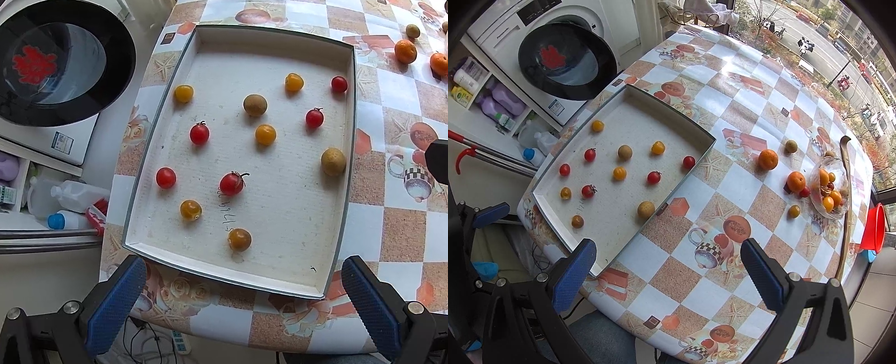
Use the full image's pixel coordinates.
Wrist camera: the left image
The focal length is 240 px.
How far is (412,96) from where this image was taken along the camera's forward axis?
0.753 ft

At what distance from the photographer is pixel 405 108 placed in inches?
9.02

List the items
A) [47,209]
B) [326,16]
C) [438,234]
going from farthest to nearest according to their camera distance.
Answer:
1. [47,209]
2. [326,16]
3. [438,234]

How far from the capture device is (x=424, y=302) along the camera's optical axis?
0.581 feet

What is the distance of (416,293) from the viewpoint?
0.18 metres

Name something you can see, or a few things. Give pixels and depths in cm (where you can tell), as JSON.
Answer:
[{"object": "stemmed red tomato", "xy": [231, 184], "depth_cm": 22.8}, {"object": "red-handled pole", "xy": [10, 238]}, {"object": "washing machine", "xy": [30, 60]}, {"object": "shallow white tray", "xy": [351, 126], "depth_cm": 21.1}]

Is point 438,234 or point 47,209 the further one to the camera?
point 47,209

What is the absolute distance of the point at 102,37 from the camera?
1.474 ft

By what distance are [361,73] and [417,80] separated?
0.315 ft

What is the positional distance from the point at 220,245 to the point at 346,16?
0.38 meters

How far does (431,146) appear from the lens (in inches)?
2.62

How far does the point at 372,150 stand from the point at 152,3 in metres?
1.18

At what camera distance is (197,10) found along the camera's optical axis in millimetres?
316

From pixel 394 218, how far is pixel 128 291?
26.1cm

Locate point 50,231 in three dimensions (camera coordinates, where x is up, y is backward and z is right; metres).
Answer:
(-0.105, -0.416, -0.389)

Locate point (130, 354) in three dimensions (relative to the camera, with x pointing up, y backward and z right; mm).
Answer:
(-708, -740, -411)

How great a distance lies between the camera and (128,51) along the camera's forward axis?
1.712 ft

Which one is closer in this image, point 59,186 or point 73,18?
point 73,18
